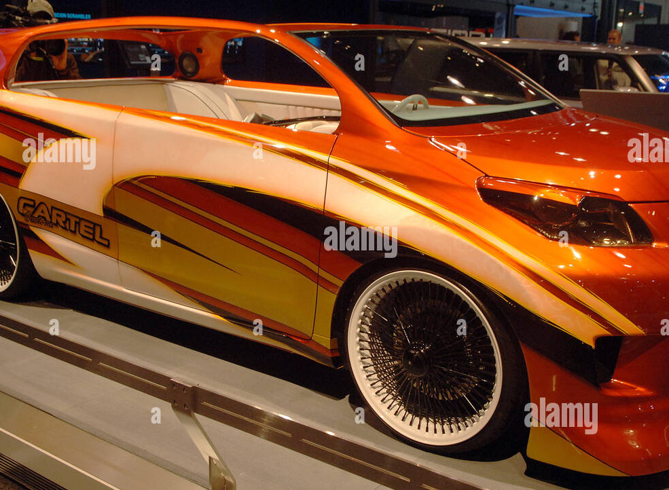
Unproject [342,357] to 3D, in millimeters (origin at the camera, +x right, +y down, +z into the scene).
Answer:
(30, 412, 2701)

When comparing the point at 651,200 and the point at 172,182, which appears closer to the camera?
the point at 651,200

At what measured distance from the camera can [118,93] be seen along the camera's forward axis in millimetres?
4219

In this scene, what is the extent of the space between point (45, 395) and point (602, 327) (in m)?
2.25

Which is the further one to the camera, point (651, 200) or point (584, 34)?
point (584, 34)

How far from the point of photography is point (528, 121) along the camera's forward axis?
287 cm

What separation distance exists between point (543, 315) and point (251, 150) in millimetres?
1253

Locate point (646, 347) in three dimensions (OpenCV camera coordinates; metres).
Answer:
(0.90, 0.30, 2.10)

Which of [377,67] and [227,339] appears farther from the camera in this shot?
[377,67]

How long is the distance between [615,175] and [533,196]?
27 centimetres

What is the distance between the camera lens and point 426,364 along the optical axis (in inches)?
96.0

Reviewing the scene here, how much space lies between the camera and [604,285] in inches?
81.5

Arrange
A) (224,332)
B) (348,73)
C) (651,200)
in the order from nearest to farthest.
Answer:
(651,200), (348,73), (224,332)

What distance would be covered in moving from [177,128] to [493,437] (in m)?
1.71

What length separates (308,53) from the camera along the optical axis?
2.79 meters

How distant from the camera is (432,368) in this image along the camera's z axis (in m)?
2.43

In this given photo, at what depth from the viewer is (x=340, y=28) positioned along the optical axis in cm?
320

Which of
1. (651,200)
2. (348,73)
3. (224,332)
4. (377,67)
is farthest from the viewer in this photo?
(377,67)

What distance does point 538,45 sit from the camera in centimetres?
672

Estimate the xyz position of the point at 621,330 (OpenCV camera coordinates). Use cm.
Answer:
(81, 24, 207)

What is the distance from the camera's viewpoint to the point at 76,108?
3423 mm

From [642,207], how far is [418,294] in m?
0.75

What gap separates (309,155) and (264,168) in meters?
0.19
